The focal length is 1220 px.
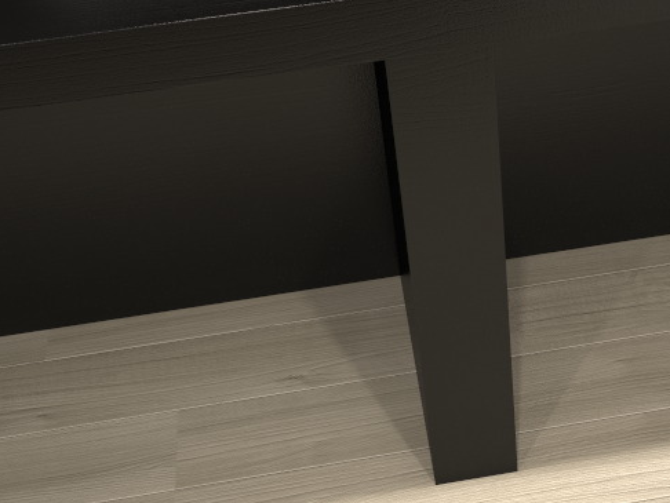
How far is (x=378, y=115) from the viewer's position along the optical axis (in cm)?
200

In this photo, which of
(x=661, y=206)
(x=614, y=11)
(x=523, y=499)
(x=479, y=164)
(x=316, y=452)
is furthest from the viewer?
(x=661, y=206)

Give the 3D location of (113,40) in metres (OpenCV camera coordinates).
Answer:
(-0.24, -0.23, 1.34)

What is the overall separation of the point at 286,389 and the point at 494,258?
0.59 metres

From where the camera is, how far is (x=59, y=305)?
2214mm

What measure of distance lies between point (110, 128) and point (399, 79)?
72cm

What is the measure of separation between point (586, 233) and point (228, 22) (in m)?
1.06

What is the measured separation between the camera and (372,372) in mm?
2063

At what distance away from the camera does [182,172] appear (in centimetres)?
204

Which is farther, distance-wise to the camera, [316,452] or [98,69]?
[316,452]

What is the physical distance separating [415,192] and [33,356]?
962 mm

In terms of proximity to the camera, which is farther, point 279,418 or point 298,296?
point 298,296

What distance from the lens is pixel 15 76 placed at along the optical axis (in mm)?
1357

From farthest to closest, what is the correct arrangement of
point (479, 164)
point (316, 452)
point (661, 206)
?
point (661, 206), point (316, 452), point (479, 164)

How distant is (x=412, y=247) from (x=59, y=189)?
74 cm

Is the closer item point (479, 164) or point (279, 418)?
point (479, 164)

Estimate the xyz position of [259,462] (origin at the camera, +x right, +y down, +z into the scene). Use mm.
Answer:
(-113, 323, 1957)

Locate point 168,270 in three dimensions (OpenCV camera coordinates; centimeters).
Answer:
(-29, 3, 218)

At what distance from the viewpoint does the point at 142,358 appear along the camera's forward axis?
7.09 ft

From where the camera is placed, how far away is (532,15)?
135 cm

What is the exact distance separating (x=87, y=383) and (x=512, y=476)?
0.74 metres

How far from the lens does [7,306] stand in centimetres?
221

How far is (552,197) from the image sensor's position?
214cm
